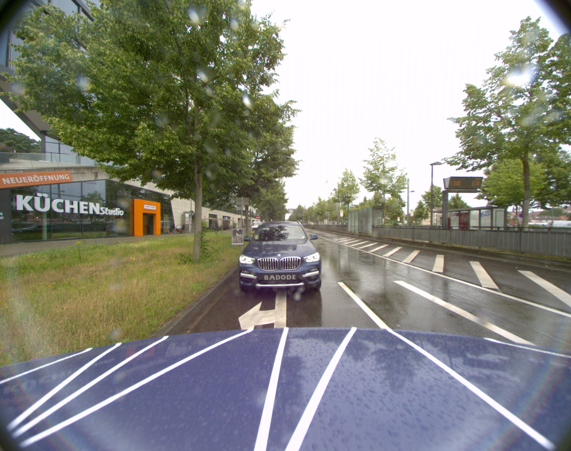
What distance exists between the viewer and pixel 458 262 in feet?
26.8

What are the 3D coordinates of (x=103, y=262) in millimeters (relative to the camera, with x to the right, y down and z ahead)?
(-6499, 1219, 7116)

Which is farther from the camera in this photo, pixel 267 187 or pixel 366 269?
pixel 267 187

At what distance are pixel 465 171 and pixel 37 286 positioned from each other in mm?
14827

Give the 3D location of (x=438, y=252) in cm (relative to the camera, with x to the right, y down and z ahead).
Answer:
(748, 123, 990)

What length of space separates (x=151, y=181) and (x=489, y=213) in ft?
93.2

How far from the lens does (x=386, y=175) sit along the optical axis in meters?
17.8

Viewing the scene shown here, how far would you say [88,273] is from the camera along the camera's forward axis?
5621 millimetres

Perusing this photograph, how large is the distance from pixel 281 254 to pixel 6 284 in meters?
6.53

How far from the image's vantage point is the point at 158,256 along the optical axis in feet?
27.6

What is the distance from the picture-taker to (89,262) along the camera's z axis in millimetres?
7096

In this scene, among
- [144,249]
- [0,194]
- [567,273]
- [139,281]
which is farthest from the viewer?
[0,194]

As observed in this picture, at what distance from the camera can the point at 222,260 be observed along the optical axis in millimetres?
8123

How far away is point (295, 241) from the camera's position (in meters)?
6.30

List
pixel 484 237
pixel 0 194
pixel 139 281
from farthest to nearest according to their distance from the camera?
pixel 0 194, pixel 484 237, pixel 139 281

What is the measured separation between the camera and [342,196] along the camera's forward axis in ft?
83.8

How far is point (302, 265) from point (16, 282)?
268 inches

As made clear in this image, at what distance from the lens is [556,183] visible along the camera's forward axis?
939 inches

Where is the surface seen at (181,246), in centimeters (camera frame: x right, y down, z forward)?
(-617, 108, 1173)

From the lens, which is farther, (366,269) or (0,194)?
(0,194)

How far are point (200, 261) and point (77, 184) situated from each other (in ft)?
54.7

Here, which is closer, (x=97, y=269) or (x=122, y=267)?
(x=97, y=269)

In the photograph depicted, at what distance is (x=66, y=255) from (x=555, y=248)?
1784cm
